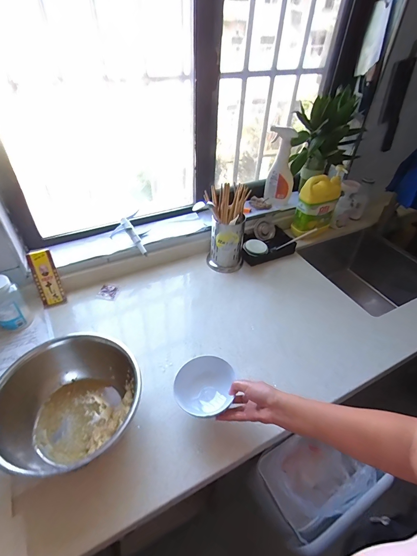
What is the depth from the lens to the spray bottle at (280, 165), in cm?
103.3
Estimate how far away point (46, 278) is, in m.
0.784
